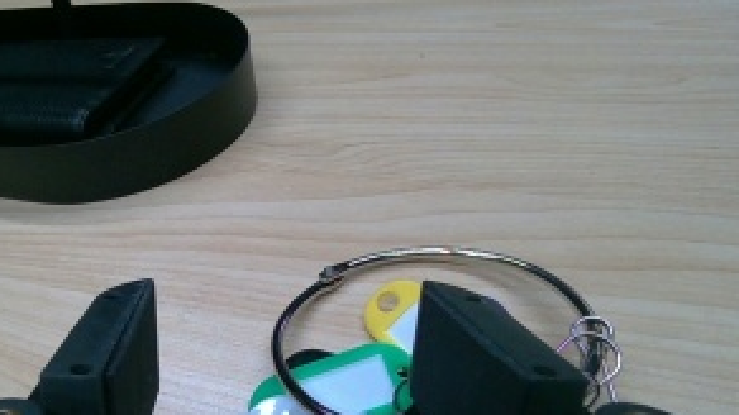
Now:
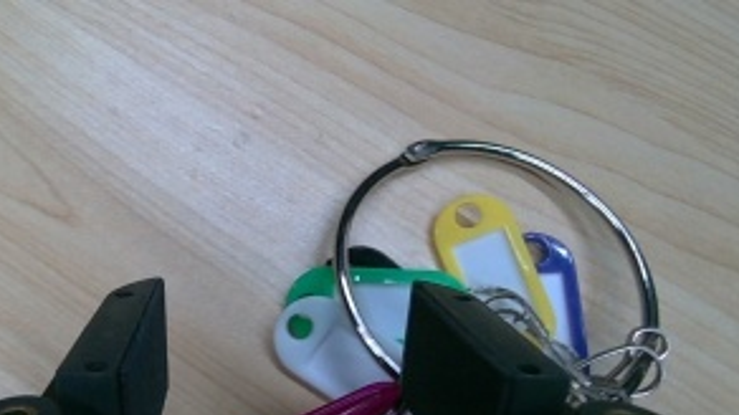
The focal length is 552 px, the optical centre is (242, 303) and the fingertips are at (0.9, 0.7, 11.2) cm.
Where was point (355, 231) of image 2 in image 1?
[292, 346]
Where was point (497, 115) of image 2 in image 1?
[391, 235]
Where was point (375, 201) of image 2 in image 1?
[308, 321]
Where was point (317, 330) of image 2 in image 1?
out of view
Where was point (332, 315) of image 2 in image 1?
[288, 410]
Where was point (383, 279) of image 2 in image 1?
[327, 368]
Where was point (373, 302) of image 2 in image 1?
[321, 387]
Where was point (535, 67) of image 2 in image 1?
[408, 199]
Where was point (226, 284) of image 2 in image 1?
out of view
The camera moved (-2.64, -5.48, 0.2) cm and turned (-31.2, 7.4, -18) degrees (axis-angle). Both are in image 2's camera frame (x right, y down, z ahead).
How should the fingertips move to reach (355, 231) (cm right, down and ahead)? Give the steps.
Same point in image 1: (292, 346)
Lens distortion: small
Corrected for the turn = (292, 346) rotated by (31.2, -7.4, 18) degrees = (256, 34)
Parallax in y = 34 - 231 = -197 px
Pixels from centre = 34 - 303 = -269 px
Depth = (focal length * move down - pixels from centre * move ahead) / parallax = (552 * (-5.48) - (-269) * 0.2) / (-197) = (-3024.96 - (-53.8)) / (-197) = -2971.16 / (-197) = 15.1 cm
Right of the camera = (x - centre x) * depth / focal length = (355 - 242) * 15.1 / 552 = 3.1 cm
Down from the camera = (y - centre y) * depth / focal length = (231 - 303) * 15.1 / 552 = -2.0 cm
From the fingertips = (right, down, depth) - fingertips = (3.1, -2.0, 15.1) - (0.9, 0.7, 11.2) = (2.2, -2.7, 3.9) cm
Is that point where the fingertips would close? no
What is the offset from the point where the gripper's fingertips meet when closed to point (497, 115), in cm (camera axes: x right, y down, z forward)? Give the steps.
Same point in image 1: (391, 235)
Lens distortion: small
Corrected for the turn = (391, 235) rotated by (31.2, -7.4, 18) degrees = (410, -62)
Parallax in y = -62 - 115 = -177 px
Pixels from centre = -62 - 303 = -365 px
Depth = (focal length * move down - pixels from centre * move ahead) / parallax = (552 * (-5.48) - (-365) * 0.2) / (-177) = (-3024.96 - (-73)) / (-177) = -2951.96 / (-177) = 16.7 cm
Right of the camera = (x - centre x) * depth / focal length = (497 - 242) * 16.7 / 552 = 7.7 cm
Down from the camera = (y - centre y) * depth / focal length = (115 - 303) * 16.7 / 552 = -5.7 cm
From the fingertips = (right, down, depth) - fingertips = (7.7, -5.7, 16.7) - (0.9, 0.7, 11.2) = (6.8, -6.4, 5.5) cm
Is that point where the fingertips would close? no
